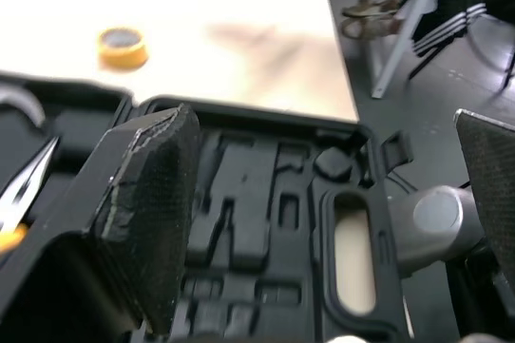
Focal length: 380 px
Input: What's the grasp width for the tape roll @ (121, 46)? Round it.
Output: about 4 centimeters
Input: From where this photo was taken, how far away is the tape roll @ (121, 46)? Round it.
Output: about 37 centimeters
